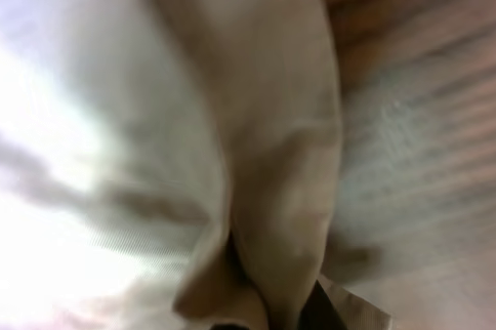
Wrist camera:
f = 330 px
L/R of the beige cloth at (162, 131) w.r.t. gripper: Left
